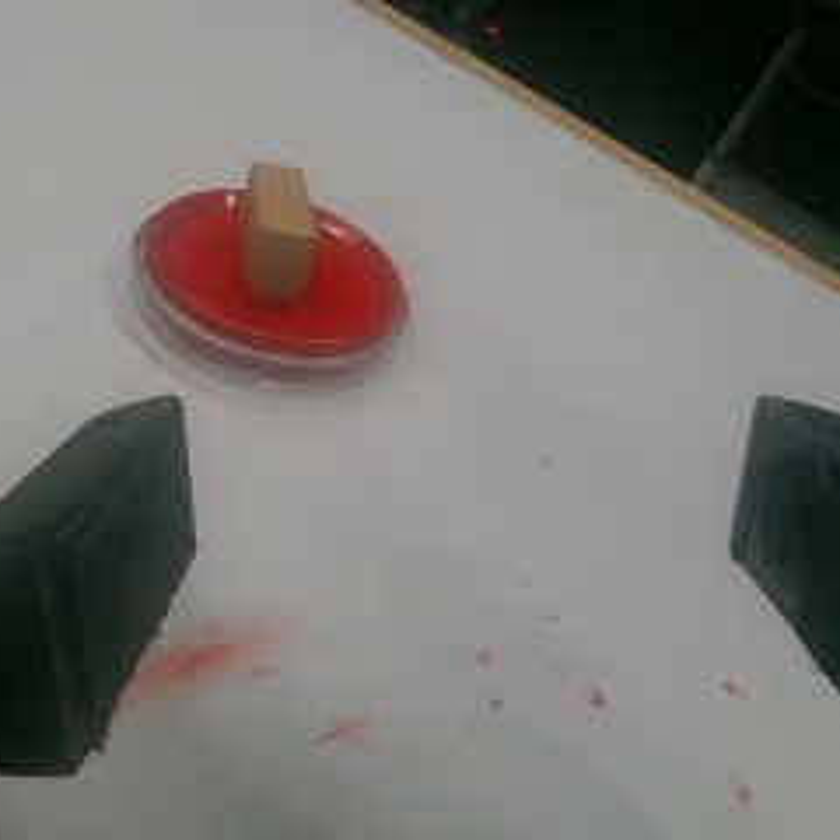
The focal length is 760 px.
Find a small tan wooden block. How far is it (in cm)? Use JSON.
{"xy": [278, 236], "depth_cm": 18.9}
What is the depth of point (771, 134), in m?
1.51
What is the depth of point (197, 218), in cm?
22.5
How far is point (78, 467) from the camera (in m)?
0.08
